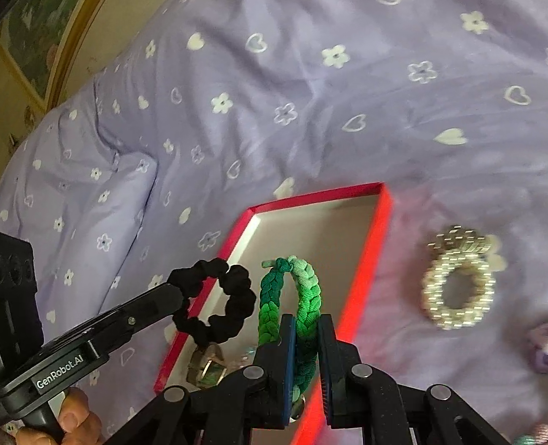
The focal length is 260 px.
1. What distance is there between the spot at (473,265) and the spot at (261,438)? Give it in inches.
8.4in
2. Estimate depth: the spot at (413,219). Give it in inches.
8.3in
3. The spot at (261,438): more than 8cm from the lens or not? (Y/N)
Y
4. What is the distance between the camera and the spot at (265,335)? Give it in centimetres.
11.8cm
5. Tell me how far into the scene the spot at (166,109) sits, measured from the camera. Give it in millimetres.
549mm
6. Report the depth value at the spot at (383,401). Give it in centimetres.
5.4cm
